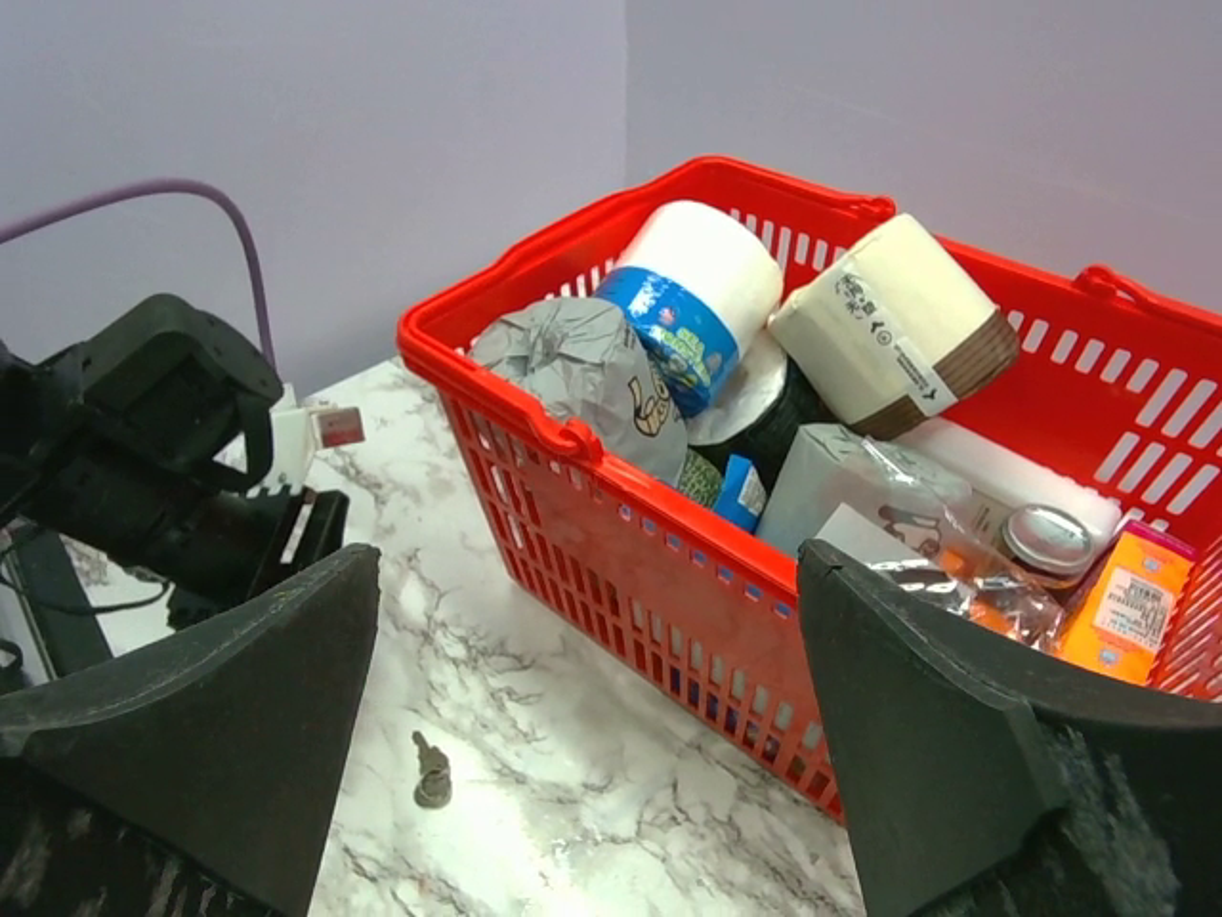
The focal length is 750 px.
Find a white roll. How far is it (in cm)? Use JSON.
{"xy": [697, 285], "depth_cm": 46.8}
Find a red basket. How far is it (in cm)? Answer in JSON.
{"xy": [1110, 400], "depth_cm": 47.4}
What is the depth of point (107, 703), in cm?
7.6
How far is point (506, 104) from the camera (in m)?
0.778
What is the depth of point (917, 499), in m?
0.408
